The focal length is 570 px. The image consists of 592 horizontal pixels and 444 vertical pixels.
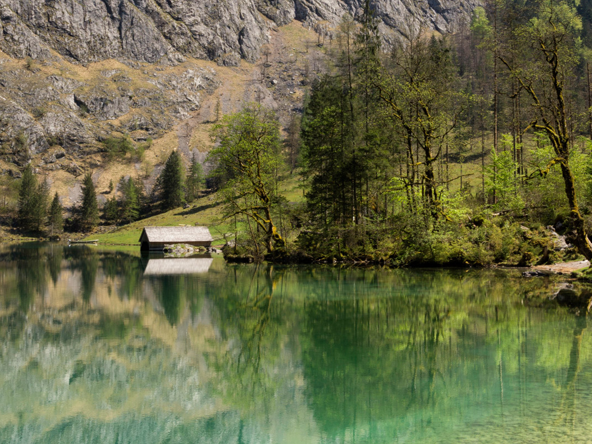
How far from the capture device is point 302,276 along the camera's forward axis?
33.4m

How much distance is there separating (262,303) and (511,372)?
12986mm

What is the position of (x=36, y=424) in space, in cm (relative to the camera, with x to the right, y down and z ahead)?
(-361, 284, 866)

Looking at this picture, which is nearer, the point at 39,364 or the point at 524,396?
the point at 524,396

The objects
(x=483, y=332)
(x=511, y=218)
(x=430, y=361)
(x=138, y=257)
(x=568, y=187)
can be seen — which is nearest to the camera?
(x=430, y=361)

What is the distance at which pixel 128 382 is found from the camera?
1075 cm

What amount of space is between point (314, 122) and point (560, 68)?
79.1 feet

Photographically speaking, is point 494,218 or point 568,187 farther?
point 494,218

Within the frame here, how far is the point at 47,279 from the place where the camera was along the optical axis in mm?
35601

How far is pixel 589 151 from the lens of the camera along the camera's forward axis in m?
41.3

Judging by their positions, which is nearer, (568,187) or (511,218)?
(568,187)

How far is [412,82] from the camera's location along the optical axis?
3640 cm

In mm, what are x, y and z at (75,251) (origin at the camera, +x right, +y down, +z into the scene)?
(-27254, 3621, 75529)

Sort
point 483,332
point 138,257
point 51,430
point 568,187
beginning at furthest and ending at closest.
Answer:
1. point 138,257
2. point 568,187
3. point 483,332
4. point 51,430

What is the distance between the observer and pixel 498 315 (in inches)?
640

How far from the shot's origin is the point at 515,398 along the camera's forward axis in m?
8.34

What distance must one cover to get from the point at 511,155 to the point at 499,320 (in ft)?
124

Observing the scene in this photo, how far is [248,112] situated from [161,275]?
52.9 feet

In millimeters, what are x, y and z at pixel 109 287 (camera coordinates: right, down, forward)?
(-9271, 3278, 30294)

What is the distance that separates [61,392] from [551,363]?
8.71 m

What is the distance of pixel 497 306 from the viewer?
18.0m

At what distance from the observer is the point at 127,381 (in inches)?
427

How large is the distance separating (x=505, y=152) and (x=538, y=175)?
18.3m
